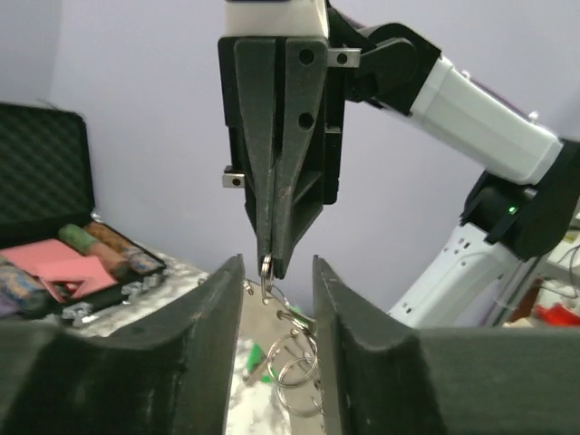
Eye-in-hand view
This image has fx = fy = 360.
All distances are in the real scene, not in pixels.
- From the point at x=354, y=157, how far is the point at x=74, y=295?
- Best guess: 530mm.
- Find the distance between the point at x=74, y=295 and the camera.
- The point at x=74, y=295 sits about 522mm away.
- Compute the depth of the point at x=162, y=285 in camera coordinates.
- Close to 661mm.
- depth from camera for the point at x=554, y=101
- About 594mm from the camera.
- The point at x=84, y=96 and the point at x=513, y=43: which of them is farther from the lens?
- The point at x=84, y=96, I'd say.
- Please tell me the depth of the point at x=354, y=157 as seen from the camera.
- 690mm or so.
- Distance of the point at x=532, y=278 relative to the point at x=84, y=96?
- Roughly 978mm.
